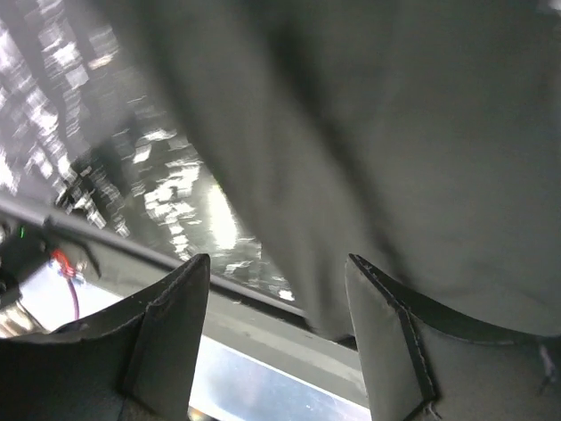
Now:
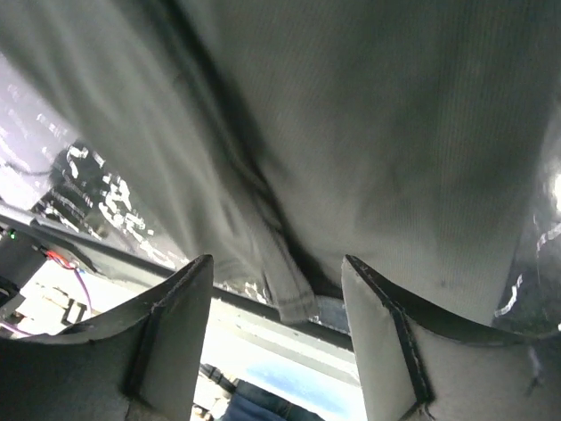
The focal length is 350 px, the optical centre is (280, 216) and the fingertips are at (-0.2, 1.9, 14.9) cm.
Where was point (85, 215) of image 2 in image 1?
[123, 206]
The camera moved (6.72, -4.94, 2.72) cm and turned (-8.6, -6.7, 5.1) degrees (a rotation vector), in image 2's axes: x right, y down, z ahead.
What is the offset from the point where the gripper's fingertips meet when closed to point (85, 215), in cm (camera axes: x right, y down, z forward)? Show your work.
Match in image 1: (123, 206)
Lens distortion: small
With the camera's turn undone = (123, 206) rotated by (8.6, 6.7, -5.1) degrees = (166, 166)
Shift in x = 166 − 85 = 81 px
Pixels from centre = 166 − 280 = -114 px
Depth = (focal length × move right − pixels from centre × move ahead) / shift = (350 × 6.72 − (-114) × 2.72) / 81 = (2352 − (-310.08)) / 81 = 2662.08 / 81 = 32.9 cm
Right of the camera ≈ -18.6 cm
Down from the camera ≈ -0.1 cm
From the fingertips = (right, down, depth) − fingertips = (-18.6, -0.1, 32.9) − (-0.2, 1.9, 14.9) = (-18.4, -2.0, 18.0) cm
Would closing now pinch that exact spot? no
